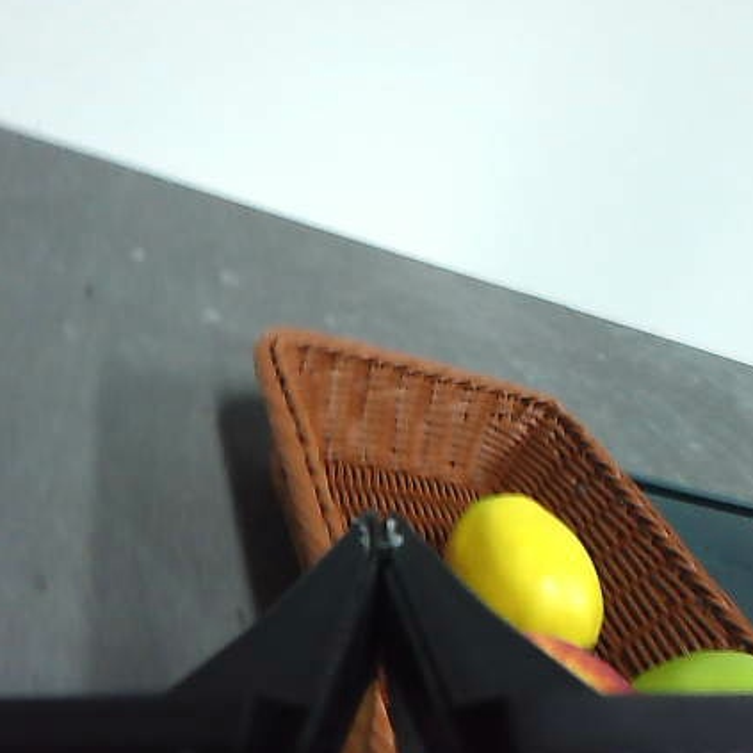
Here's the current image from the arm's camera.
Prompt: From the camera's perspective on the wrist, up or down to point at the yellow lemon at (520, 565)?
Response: down

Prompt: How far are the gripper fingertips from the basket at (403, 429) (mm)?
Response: 300

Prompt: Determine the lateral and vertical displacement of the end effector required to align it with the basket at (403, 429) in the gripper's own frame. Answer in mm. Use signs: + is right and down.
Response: +12, +106

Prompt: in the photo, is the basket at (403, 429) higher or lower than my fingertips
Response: higher

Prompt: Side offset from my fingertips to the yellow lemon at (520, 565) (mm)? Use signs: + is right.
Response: +54

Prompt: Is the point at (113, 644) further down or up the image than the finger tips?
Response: down

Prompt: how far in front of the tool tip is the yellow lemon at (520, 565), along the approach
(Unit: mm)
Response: 153

